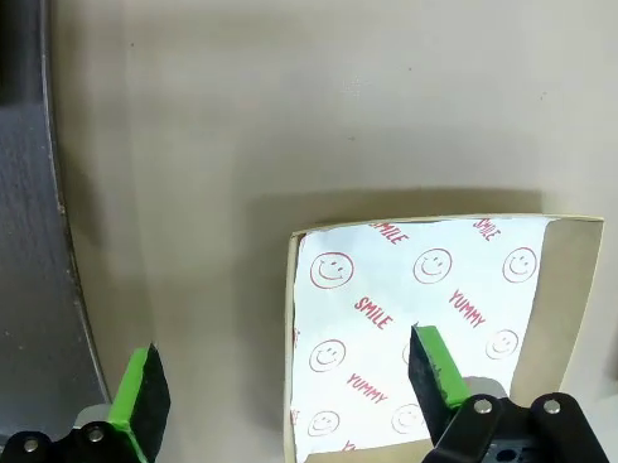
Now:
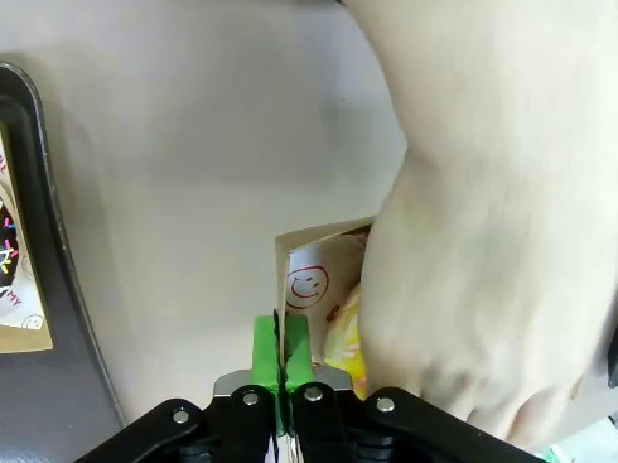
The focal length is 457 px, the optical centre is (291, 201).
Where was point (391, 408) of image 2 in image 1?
on the gripper
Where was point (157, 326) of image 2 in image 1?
[174, 137]
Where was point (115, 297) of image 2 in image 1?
[111, 73]
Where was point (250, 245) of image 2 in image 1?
[356, 1]
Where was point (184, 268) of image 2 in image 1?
[240, 26]
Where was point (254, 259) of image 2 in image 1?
[360, 27]
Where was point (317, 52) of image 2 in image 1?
out of view
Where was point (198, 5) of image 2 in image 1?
out of view
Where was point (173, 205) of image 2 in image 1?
out of view
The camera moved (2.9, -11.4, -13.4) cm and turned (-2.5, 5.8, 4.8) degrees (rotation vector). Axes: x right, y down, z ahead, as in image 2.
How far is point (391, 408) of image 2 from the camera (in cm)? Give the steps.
Same point in image 1: it moves with the camera, so can't triangulate
Estimated depth ≈ 9.4 cm
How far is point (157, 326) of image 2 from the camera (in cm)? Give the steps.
Same point in image 1: (174, 137)
Lens distortion: too large to triangulate
Estimated depth ≈ 30.0 cm
